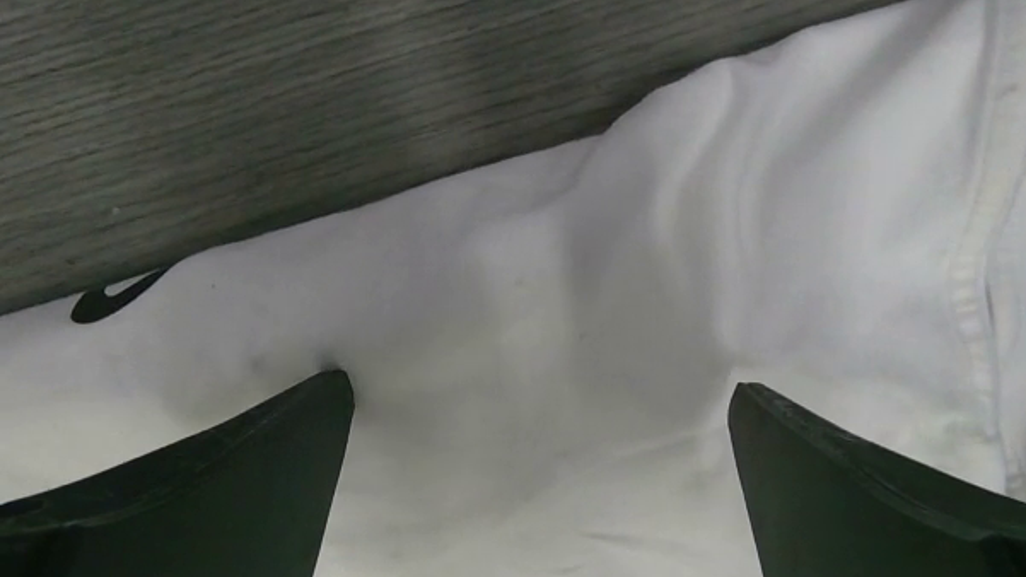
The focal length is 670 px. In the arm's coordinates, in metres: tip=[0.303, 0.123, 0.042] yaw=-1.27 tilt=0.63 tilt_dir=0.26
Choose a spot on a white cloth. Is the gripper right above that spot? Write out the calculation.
White cloth: at (840, 219)
Where the gripper would land: (535, 377)
Gap right in the picture ≈ 0.074 m
Gap up in the picture ≈ 0.039 m
Picture right, in the arm's axes = (cos(yaw), sin(yaw)) = (cos(-1.27), sin(-1.27)) = (0.296, -0.955)
Picture up, in the arm's axes = (-sin(yaw), cos(yaw)) = (0.955, 0.296)
Move = gap right × picture right + gap up × picture up = 0.074 × (0.296, -0.955) + 0.039 × (0.955, 0.296) = (0.059, -0.059) m
Target = tip + move = (0.303, 0.123) + (0.059, -0.059) = (0.362, 0.064) m
Distance to move = √(0.059² + (-0.059)²) = 0.083 m
Lined up (within 0.02 m)? 0.083 ≥ 0.02, so no
